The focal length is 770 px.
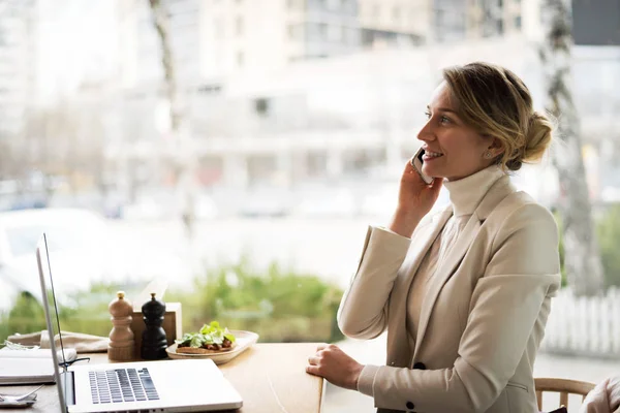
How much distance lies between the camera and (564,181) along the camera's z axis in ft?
15.4

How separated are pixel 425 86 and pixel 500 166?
8.73 feet

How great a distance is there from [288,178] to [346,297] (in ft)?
7.78

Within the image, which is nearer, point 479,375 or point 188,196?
point 479,375

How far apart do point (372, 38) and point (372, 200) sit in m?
0.93

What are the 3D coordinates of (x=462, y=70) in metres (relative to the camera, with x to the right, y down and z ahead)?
(0.36, -0.32, 1.80)

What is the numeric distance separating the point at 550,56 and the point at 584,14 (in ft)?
1.00

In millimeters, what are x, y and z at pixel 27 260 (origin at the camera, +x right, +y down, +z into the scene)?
(-1517, 291, 4113)

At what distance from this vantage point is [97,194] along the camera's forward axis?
438 cm

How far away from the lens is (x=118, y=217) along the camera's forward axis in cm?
438

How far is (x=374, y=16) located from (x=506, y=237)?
115 inches

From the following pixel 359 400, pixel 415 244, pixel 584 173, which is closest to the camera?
pixel 415 244

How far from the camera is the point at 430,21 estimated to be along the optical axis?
4445 millimetres

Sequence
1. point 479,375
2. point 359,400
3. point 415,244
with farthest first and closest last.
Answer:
1. point 359,400
2. point 415,244
3. point 479,375

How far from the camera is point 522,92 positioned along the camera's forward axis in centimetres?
180

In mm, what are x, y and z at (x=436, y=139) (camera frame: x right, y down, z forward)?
(305, -161, 1849)

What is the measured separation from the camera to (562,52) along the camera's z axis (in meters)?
4.54

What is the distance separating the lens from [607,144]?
466cm

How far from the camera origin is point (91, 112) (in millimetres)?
4434

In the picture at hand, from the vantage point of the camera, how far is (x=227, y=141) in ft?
14.5

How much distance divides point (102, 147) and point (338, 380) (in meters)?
2.97

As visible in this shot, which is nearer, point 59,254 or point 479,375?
point 479,375
